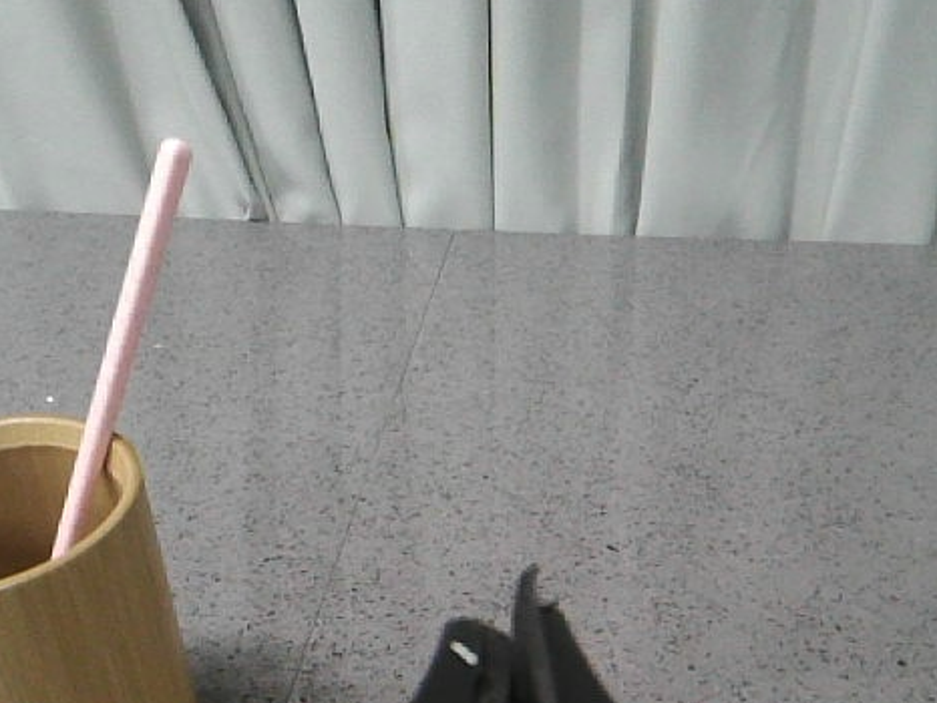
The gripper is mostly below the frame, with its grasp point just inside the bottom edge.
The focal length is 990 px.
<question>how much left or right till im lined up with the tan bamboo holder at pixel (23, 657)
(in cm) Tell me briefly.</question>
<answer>12.5 centimeters to the left, more or less.</answer>
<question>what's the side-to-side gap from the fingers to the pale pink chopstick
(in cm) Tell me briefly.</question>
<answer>Should be 10.9 centimeters to the left.</answer>
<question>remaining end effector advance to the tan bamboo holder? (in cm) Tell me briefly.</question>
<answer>About 12.3 centimeters.</answer>
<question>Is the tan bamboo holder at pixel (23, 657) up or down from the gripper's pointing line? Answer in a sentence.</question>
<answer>The gripper should go down.</answer>
